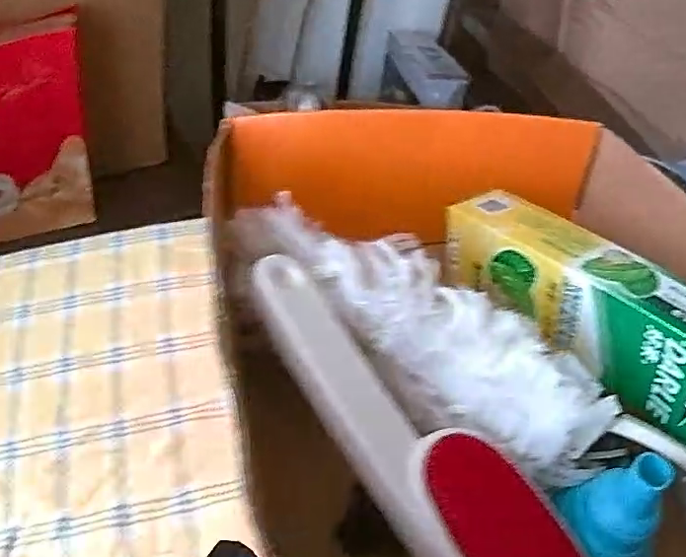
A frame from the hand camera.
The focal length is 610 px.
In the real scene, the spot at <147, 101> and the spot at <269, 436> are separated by 564 millimetres, point to point.
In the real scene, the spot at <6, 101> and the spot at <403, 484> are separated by 564 millimetres, point to point.
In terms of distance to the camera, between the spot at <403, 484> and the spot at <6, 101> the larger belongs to the spot at <6, 101>.
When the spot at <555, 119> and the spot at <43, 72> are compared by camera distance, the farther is the spot at <43, 72>.
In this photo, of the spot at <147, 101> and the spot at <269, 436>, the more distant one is the spot at <147, 101>.
